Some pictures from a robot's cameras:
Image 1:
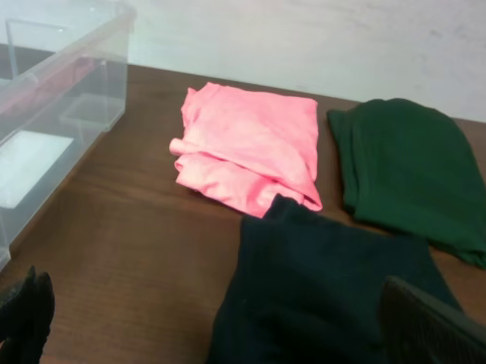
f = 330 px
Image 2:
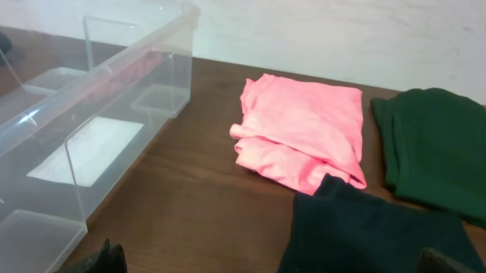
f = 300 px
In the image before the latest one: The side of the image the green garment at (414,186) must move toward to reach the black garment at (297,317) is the left.
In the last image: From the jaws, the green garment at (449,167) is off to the right as seen in the photo.
